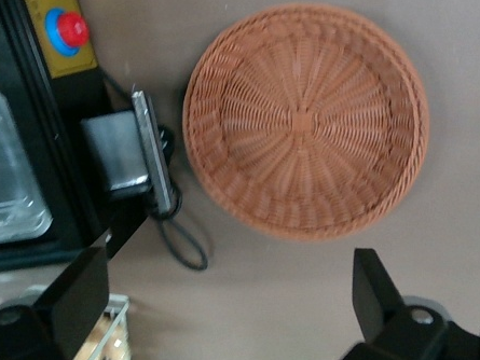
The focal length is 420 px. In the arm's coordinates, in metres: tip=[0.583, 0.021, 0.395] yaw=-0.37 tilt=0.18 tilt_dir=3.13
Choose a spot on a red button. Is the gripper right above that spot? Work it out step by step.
Red button: at (73, 28)
Spot straight below the gripper: (303, 94)
Gap right in the picture ≈ -0.267 m
Gap up in the picture ≈ 0.083 m
Picture right, in the arm's axes = (cos(yaw), sin(yaw)) = (cos(-0.37), sin(-0.37)) = (0.932, -0.362)
Picture up, in the arm's axes = (-sin(yaw), cos(yaw)) = (0.362, 0.932)
Move = gap right × picture right + gap up × picture up = -0.267 × (0.932, -0.362) + 0.083 × (0.362, 0.932) = (-0.219, 0.174) m
Target = tip + move = (0.583, 0.021) + (-0.219, 0.174) = (0.364, 0.195) m
Length of the move = √((-0.219)² + 0.174²) = 0.280 m
Lined up (within 0.02 m)? 0.280 ≥ 0.02, so no
